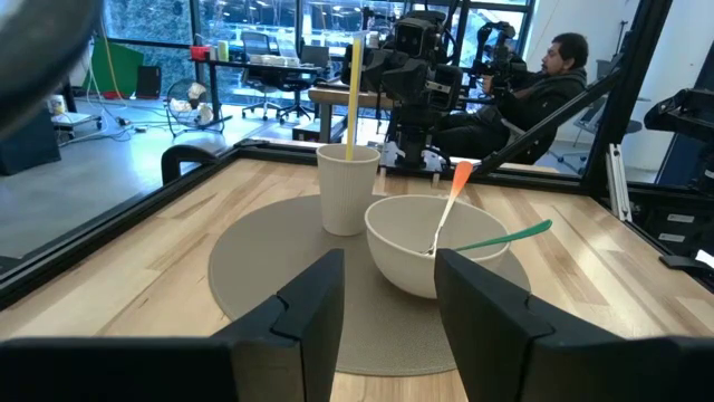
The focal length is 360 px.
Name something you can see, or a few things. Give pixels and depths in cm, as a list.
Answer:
- bowl (428, 240): 44.6 cm

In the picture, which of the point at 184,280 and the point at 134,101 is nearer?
the point at 184,280

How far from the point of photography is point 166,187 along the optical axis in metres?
0.571

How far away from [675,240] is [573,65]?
1.850 m

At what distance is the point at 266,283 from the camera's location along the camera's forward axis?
39.0 cm

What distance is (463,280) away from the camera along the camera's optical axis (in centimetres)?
8.4

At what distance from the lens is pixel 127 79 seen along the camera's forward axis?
4332mm

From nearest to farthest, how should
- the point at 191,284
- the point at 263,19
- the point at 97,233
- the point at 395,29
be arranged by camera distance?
the point at 191,284 → the point at 97,233 → the point at 395,29 → the point at 263,19

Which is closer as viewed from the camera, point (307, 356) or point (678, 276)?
point (307, 356)

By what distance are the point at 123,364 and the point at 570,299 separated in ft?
1.503

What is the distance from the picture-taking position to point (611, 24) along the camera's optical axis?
11.768ft

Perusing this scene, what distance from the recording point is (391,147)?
2.583 feet

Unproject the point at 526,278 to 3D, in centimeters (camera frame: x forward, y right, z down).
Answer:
(43.4, 20.1, 9.0)

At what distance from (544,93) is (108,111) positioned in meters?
4.721

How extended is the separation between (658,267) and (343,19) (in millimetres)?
4327

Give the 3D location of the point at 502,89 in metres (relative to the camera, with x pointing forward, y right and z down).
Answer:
(2.096, 0.835, -0.667)

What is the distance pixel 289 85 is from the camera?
4220 mm

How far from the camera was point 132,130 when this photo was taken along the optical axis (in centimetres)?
405.7
